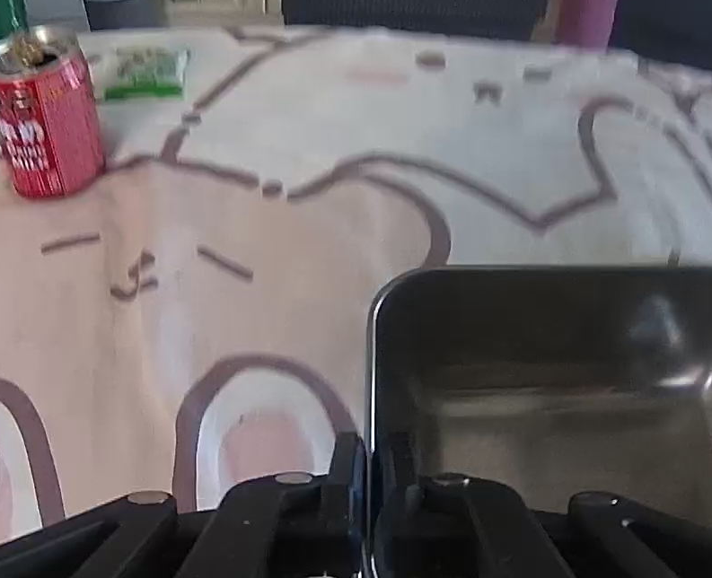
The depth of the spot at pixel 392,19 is 89.7 cm.
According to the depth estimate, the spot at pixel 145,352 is 32.0 cm from the camera.
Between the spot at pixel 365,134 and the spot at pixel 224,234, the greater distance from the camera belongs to the spot at pixel 365,134.
